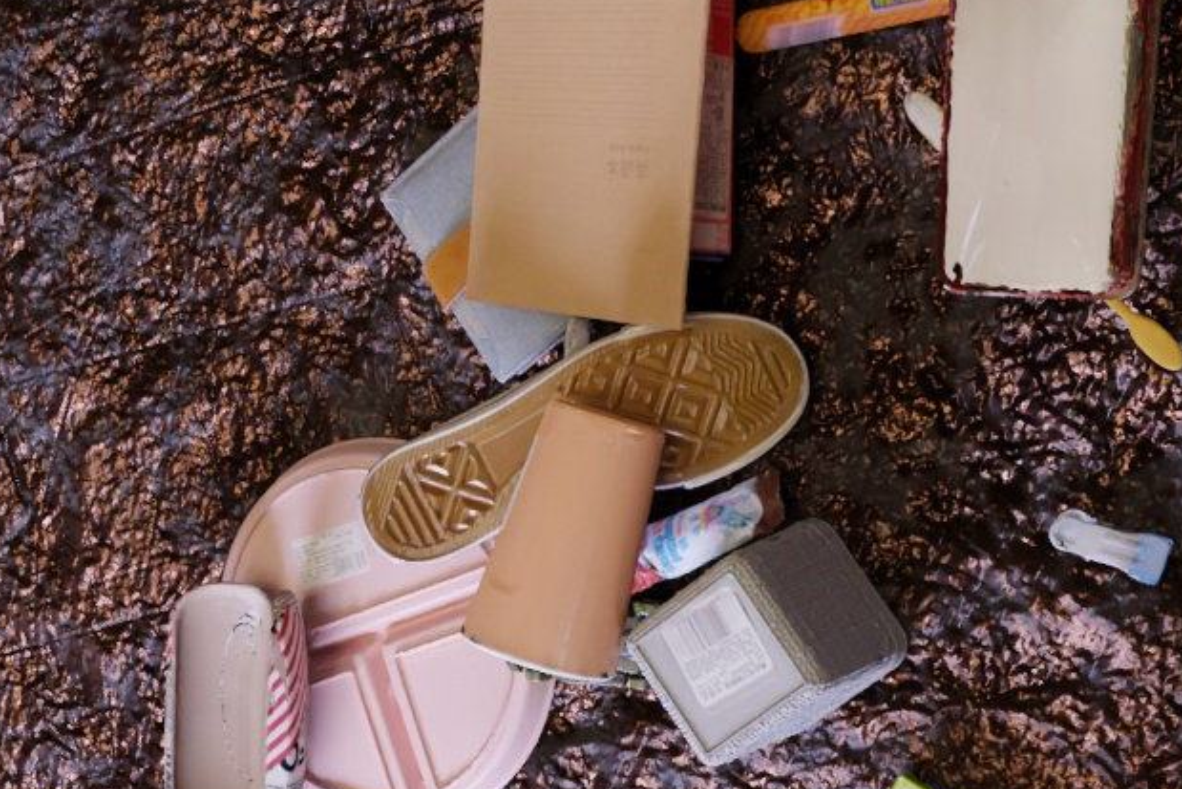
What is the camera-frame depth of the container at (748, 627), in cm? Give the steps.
Opposite edges: (666, 713), (865, 574)
Real span across the view ~ 12.0 cm
Apparent span = sqrt((865 - 666)**2 + (713 - 574)**2) = 243 px
Focal length ~ 1750 px
Depth = focal length * real span / apparent span = 1750 * 12.0 / 243 = 86.4 cm
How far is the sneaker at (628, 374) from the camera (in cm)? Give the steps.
Opposite edges: (362, 492), (807, 371)
Real span across the view ~ 24.1 cm
Apparent span = sqrt((807 - 362)**2 + (492 - 371)**2) = 461 px
Depth = focal length * real span / apparent span = 1750 * 24.1 / 461 = 91.5 cm
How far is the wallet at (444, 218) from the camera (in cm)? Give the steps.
Opposite edges: (427, 149), (544, 357)
Real span across the view ~ 12.9 cm
Apparent span = sqrt((544 - 427)**2 + (357 - 149)**2) = 239 px
Depth = focal length * real span / apparent span = 1750 * 12.9 / 239 = 94.5 cm
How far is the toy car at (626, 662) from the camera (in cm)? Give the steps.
Opposite edges: (507, 663), (648, 678)
Real span across the view ~ 7.6 cm
Apparent span = sqrt((648 - 507)**2 + (678 - 663)**2) = 142 px
Depth = focal length * real span / apparent span = 1750 * 7.6 / 142 = 93.7 cm
